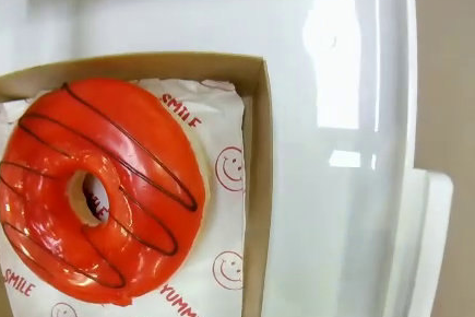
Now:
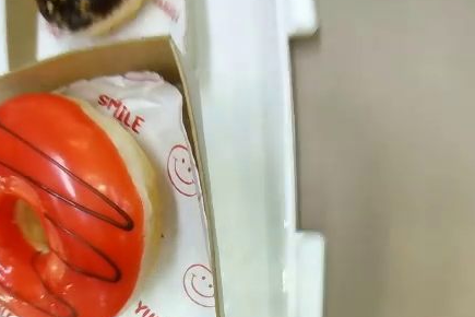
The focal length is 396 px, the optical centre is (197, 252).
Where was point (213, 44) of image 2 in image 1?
out of view
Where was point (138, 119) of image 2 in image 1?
moved
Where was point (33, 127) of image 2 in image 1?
moved
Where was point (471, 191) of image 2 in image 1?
out of view
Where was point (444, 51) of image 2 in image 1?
out of view
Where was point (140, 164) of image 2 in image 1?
moved
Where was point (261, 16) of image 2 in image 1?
out of view
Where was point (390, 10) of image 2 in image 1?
out of view
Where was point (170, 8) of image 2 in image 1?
out of view
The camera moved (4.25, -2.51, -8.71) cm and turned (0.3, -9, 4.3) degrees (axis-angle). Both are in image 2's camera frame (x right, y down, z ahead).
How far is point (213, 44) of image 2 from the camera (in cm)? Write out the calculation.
In image 1: out of view, so can't triangulate
Estimated depth ~ 20.2 cm
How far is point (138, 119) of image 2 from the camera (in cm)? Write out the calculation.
In image 1: it moved, so can't triangulate
Estimated depth ~ 12.4 cm
